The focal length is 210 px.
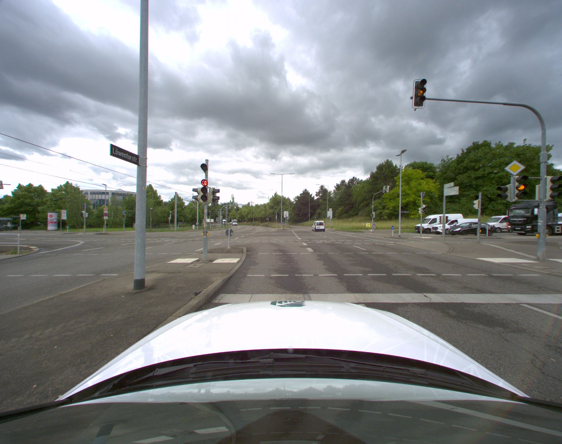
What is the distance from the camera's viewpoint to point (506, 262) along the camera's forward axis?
7.42 m

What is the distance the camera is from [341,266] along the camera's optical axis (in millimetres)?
7164

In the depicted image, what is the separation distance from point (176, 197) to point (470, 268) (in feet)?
250

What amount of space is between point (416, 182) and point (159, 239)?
47199 mm

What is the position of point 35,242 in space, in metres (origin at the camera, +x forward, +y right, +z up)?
(17.14, -20.34, -1.78)

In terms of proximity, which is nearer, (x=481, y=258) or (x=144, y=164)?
(x=144, y=164)

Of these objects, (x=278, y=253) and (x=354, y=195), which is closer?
(x=278, y=253)

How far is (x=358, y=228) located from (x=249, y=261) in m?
34.1

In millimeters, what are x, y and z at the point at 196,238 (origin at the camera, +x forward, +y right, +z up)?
(20313, -8585, -1706)

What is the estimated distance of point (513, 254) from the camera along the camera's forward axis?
356 inches

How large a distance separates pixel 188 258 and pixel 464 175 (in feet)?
184

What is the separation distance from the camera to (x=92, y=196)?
6913cm

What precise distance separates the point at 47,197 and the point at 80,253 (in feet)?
230

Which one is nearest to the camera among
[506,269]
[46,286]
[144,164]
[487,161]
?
[144,164]

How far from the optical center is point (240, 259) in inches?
334

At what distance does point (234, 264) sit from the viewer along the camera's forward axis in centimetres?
734

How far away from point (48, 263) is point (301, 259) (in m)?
9.68

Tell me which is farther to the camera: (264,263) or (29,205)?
(29,205)

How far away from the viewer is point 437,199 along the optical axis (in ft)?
148

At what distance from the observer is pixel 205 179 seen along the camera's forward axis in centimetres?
805

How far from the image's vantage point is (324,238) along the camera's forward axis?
778 inches

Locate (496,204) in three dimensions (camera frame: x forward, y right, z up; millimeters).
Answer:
(40462, 40662, 3060)

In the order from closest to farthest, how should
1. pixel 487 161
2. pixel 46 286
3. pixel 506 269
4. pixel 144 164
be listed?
pixel 144 164 → pixel 46 286 → pixel 506 269 → pixel 487 161
